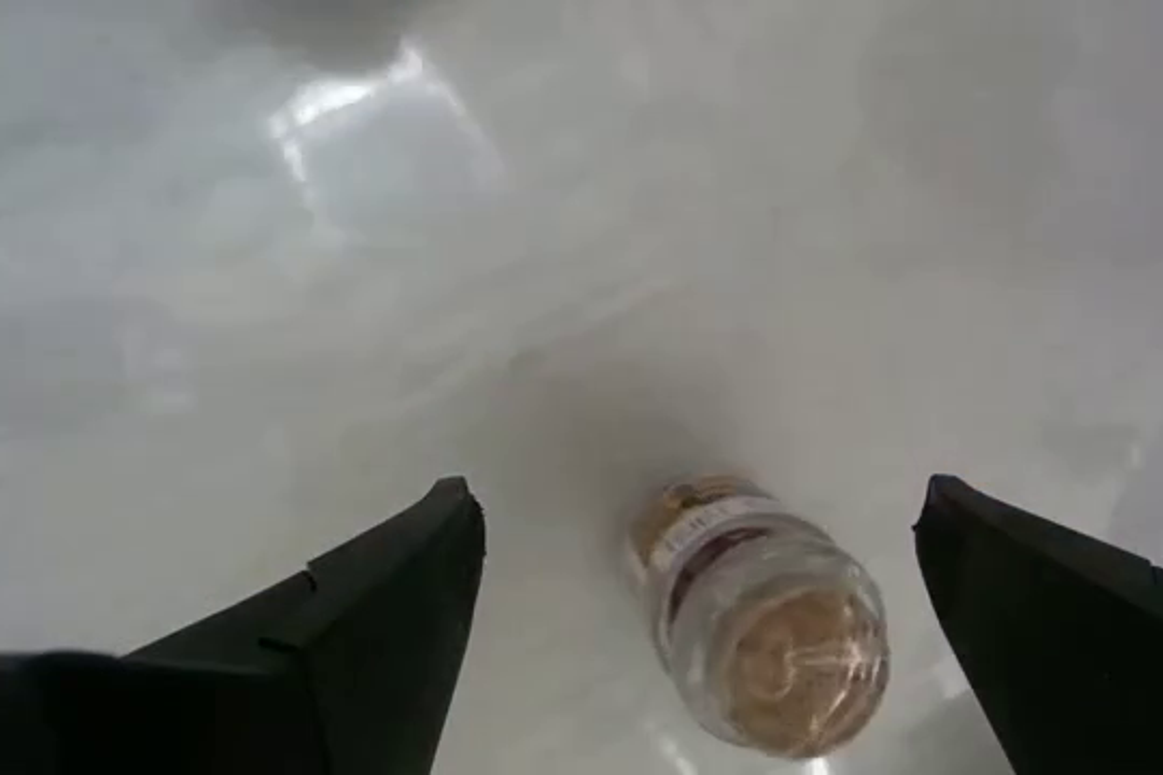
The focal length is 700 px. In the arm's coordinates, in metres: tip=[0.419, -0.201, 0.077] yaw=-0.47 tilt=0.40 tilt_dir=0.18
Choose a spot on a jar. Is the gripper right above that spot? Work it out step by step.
Jar: pixel (769, 614)
Going straight down, the gripper lands at: (616, 459)
Error right in the picture ≈ 0.010 m
Error up in the picture ≈ -0.016 m
Picture right, in the arm's axes = (cos(yaw), sin(yaw)) = (cos(-0.47), sin(-0.47)) = (0.892, -0.453)
Picture up, in the arm's axes = (-sin(yaw), cos(yaw)) = (0.453, 0.892)
Move = error right * picture right + error up * picture up = 0.010 * (0.892, -0.453) + (-0.016) * (0.453, 0.892) = (0.002, -0.019) m
New position = tip + move = (0.419, -0.201) + (0.002, -0.019) = (0.421, -0.220) m
Distance to move = sqrt(0.002^2 + (-0.019)^2) = 0.019 m
Lined up (within 0.02 m)? 0.019 < 0.02, so yes
